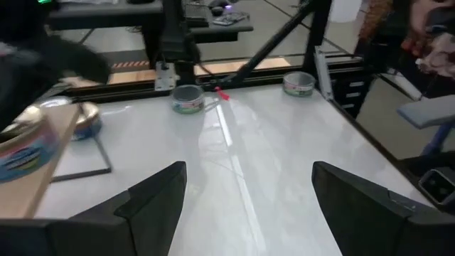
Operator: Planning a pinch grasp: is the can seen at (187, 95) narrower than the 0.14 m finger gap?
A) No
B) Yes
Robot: B
